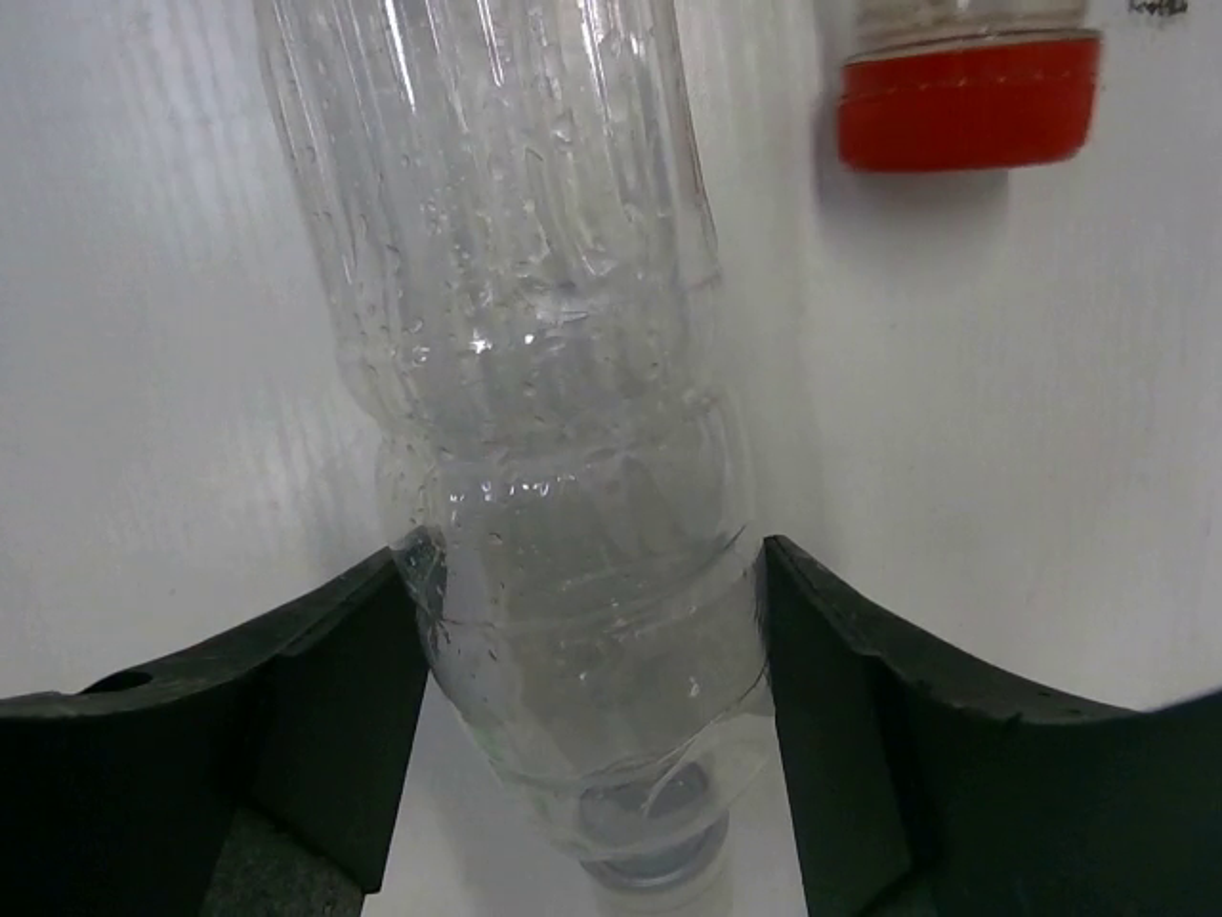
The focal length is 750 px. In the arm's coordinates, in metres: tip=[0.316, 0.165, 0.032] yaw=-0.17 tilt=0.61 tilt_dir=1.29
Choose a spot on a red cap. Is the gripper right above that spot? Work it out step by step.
Red cap: at (986, 106)
Where the gripper would land: (598, 549)
Gap right in the picture ≈ 0.061 m
Gap up in the picture ≈ 0.081 m
Picture right, in the arm's axes = (cos(yaw), sin(yaw)) = (cos(-0.17), sin(-0.17)) = (0.986, -0.169)
Picture up, in the arm's axes = (-sin(yaw), cos(yaw)) = (0.169, 0.986)
Move = gap right * picture right + gap up * picture up = 0.061 * (0.986, -0.169) + 0.081 * (0.169, 0.986) = (0.074, 0.070) m
Target = tip + move = (0.316, 0.165) + (0.074, 0.070) = (0.390, 0.235) m
Distance to move = sqrt(0.074^2 + 0.070^2) = 0.102 m
Lined up (within 0.02 m)? 0.102 >= 0.02, so no
